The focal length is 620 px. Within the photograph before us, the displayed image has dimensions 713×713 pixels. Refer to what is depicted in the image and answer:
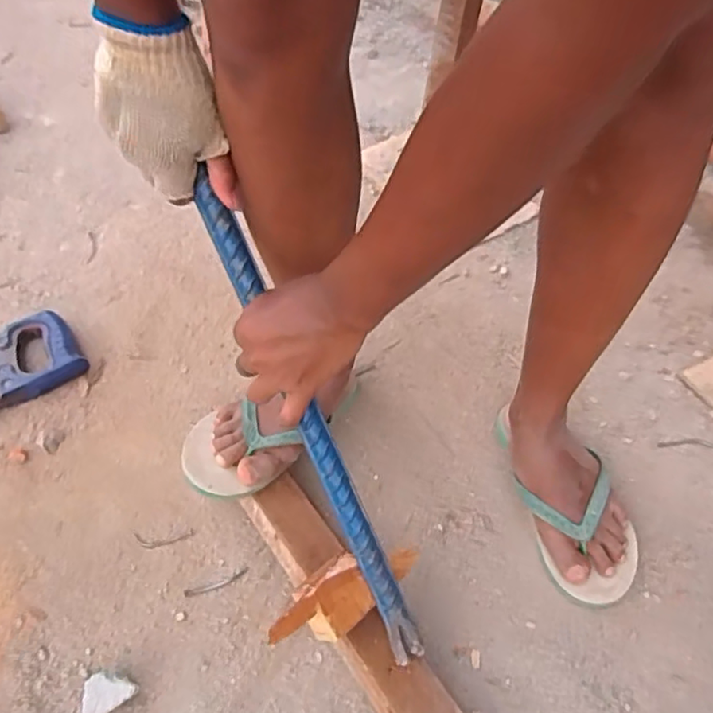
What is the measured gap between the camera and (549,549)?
652mm

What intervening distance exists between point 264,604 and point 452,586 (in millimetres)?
205

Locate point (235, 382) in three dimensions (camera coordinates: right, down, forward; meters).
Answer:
(-0.165, 0.040, 0.852)

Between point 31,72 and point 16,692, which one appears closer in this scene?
point 16,692

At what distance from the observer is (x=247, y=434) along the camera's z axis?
694mm

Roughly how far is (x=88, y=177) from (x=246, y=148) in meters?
0.759

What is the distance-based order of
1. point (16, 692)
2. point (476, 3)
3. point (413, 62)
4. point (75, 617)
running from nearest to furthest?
1. point (16, 692)
2. point (75, 617)
3. point (476, 3)
4. point (413, 62)

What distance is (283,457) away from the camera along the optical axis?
68.3cm

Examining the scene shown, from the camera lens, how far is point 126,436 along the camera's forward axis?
0.785 meters

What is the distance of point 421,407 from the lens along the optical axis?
830 mm

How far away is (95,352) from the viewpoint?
868 mm

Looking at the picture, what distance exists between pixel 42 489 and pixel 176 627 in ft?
0.823

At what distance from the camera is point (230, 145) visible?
524 mm

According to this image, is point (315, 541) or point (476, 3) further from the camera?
point (476, 3)

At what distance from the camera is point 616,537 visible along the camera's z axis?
0.660m

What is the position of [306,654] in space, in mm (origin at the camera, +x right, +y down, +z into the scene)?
(-50, 303, 589)

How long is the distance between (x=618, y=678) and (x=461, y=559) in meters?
0.197

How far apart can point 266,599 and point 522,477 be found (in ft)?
1.035

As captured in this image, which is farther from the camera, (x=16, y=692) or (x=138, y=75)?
(x=16, y=692)

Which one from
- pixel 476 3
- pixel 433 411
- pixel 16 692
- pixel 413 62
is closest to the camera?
pixel 16 692

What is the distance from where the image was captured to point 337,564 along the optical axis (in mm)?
555

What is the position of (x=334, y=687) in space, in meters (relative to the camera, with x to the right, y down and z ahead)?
(-0.022, 0.327, 0.568)

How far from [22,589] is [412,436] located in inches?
18.85
